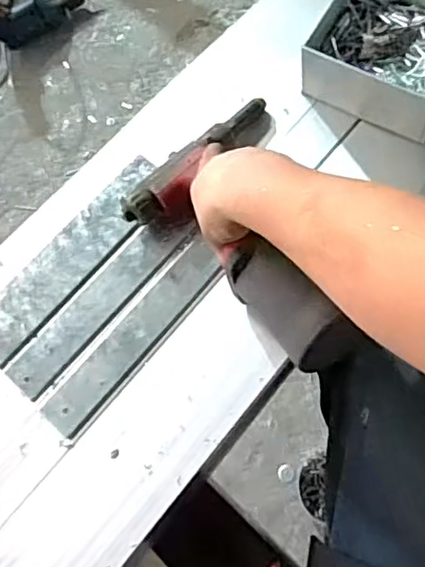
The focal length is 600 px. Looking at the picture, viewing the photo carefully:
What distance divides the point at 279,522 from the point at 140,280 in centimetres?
60.6

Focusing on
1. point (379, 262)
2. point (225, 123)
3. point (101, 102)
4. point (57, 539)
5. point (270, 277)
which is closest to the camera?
point (379, 262)

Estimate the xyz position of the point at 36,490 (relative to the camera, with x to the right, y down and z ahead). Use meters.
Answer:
(-0.148, 0.175, 0.567)

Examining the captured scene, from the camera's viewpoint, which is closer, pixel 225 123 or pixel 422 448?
pixel 422 448

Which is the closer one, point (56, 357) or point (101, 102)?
point (56, 357)

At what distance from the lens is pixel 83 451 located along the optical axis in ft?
1.88

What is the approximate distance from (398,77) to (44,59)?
1051 mm

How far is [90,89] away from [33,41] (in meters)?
0.20

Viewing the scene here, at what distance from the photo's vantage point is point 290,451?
3.528 feet

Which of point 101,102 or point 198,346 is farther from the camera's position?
point 101,102

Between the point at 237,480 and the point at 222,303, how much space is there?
1.815ft

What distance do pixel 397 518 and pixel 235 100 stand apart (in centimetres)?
45.0

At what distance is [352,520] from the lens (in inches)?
21.57

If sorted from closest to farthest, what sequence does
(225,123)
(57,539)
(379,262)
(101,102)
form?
(379,262), (57,539), (225,123), (101,102)

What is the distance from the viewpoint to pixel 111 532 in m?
0.55

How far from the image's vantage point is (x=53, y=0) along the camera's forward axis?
1420 mm

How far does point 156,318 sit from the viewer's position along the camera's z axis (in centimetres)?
59.7

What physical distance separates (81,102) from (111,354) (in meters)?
0.92

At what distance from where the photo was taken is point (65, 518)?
1.828 feet

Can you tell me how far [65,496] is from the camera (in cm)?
56.2

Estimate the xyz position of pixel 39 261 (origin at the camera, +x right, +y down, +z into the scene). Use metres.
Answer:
(-0.173, -0.026, 0.637)

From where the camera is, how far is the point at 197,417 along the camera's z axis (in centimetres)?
56.4

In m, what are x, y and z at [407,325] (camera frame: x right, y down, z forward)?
(0.109, 0.023, 0.327)
